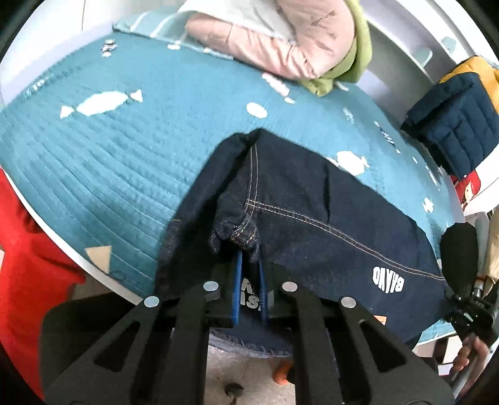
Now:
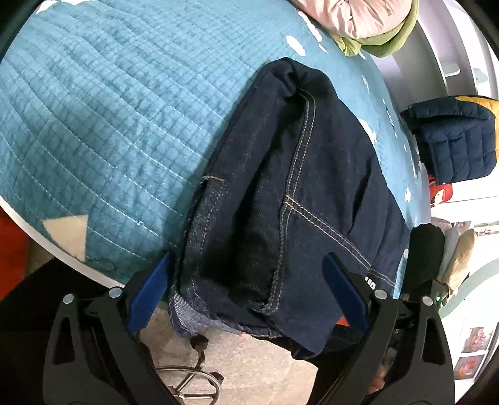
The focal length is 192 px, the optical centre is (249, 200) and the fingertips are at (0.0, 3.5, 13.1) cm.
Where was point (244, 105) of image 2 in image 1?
[201, 174]
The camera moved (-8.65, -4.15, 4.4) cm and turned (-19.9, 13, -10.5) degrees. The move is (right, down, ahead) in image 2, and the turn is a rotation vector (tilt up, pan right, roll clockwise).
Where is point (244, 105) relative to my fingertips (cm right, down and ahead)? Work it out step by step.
In image 1: (201, 174)
Lens distortion: small
Corrected for the turn = (201, 174) rotated by (19.9, -13, 10.5) degrees = (155, 78)
Parallax in x = 155 − 244 = -89 px
Pixels from centre = 155 − 249 = -94 px
Depth = (focal length × move right − pixels from centre × move ahead) ÷ parallax = (192 × (-8.65) − (-94) × 4.4) ÷ (-89) = (-1660.8 − (-413.6)) ÷ (-89) = -1247.2 ÷ (-89) = 14.0 cm
Right of the camera ≈ -0.3 cm
Down from the camera ≈ -7.7 cm
Offset = (right, down, depth) − fingertips = (-0.3, -7.7, 14.0) − (0.0, 3.5, 13.1) = (-0.3, -11.2, 0.9) cm
If I closed now, would that point be between the fingertips? no
